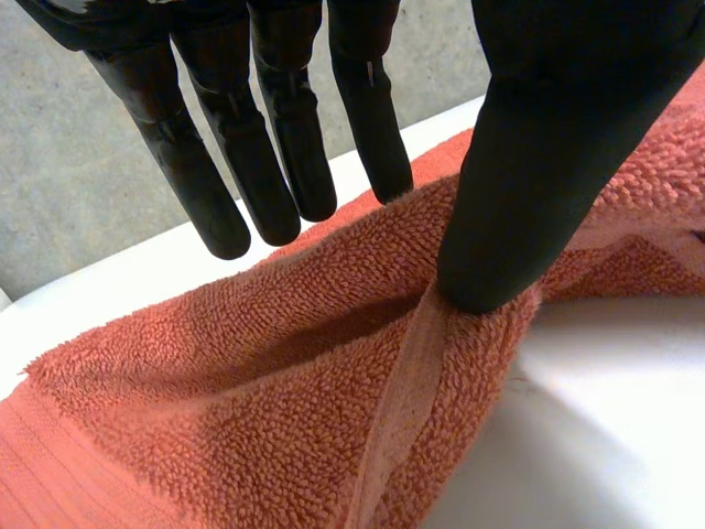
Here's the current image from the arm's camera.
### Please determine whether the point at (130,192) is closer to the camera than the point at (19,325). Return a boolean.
false

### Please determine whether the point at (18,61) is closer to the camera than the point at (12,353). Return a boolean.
false

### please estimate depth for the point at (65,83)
53.7 cm

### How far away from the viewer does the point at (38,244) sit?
58.4 cm

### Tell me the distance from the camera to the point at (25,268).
59.0 cm

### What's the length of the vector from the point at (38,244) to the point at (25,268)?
4.0 cm

